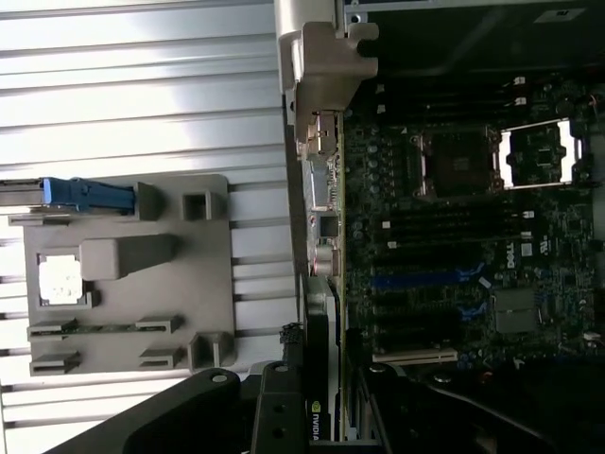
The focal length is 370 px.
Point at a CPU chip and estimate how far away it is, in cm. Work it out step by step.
Pixel: (61, 280)
Edge pixels: (60, 256), (61, 304)
Span in pixels = √((61 - 60)² + (304 - 256)²) = 48 px
Physical span ≈ 5.0 cm
Depth = focal length × physical span / span in pixels = 370 × 5.0 / 48 = 38.5 cm
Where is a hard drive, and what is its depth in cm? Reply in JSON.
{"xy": [86, 194], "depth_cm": 27.4}
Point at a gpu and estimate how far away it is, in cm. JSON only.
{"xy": [319, 323], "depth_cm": 13.5}
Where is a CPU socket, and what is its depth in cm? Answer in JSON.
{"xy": [458, 161], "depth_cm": 38.5}
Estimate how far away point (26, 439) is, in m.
0.409
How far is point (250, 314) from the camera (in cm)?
40.5
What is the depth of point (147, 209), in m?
0.378
